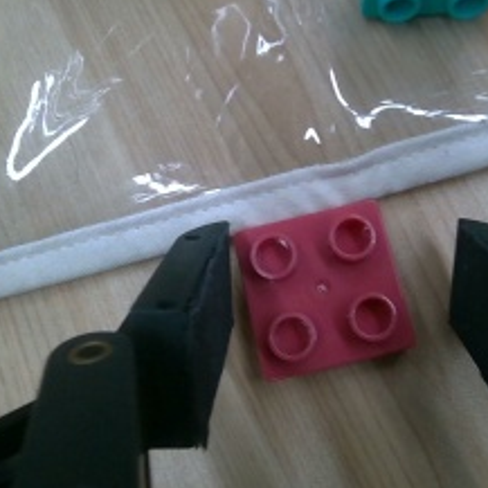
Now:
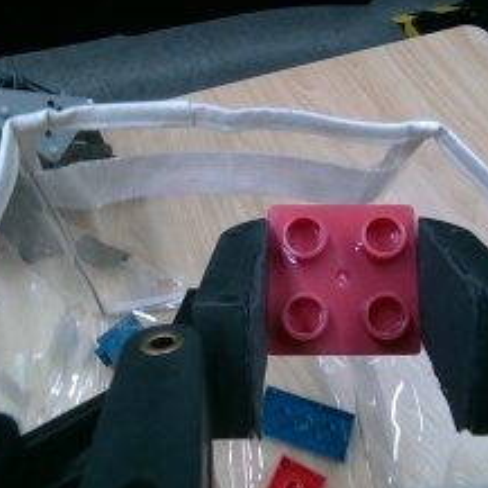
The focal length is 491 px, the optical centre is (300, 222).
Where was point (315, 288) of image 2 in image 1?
moved
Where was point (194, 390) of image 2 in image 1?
on the gripper
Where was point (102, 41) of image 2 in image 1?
out of view
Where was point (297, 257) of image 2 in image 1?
moved
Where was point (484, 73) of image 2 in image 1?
out of view
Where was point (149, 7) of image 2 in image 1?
out of view
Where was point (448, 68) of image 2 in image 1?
out of view
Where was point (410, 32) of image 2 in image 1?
out of view
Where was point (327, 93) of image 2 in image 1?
out of view
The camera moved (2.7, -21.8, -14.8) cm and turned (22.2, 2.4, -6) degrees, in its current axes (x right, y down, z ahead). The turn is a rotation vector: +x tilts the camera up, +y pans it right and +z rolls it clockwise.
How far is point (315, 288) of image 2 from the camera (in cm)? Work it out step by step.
Match in image 1: it moved, so can't triangulate
Estimated depth: about 10.8 cm
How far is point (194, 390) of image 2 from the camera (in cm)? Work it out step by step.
Match in image 1: it moves with the camera, so can't triangulate
Estimated depth: about 5.9 cm
